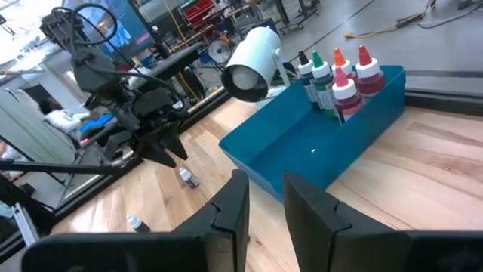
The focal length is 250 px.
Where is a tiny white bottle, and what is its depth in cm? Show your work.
Position in the image: (186, 176)
Edge pixels: (180, 168), (196, 187)
Size in the image = √((196 − 180)² + (187 − 168)²) = 25 px
Physical size ≈ 4.9 cm
Distance = focal length × physical size / size in the image = 250 × 4.9 / 25 = 49.0 cm
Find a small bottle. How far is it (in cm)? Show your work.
Position in the image: (348, 102)
Edge pixels: (337, 66), (352, 115)
Size in the image = √((352 − 337)² + (115 − 66)²) = 51 px
Physical size ≈ 6.5 cm
Distance = focal length × physical size / size in the image = 250 × 6.5 / 51 = 31.9 cm
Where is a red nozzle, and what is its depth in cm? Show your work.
Position in the image: (364, 57)
Edge pixels: (364, 46), (365, 64)
Size in the image = √((365 − 364)² + (64 − 46)²) = 18 px
Physical size ≈ 2.4 cm
Distance = focal length × physical size / size in the image = 250 × 2.4 / 18 = 33.3 cm
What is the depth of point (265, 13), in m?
4.437
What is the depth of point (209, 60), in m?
4.697
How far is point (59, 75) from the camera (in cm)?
414.3
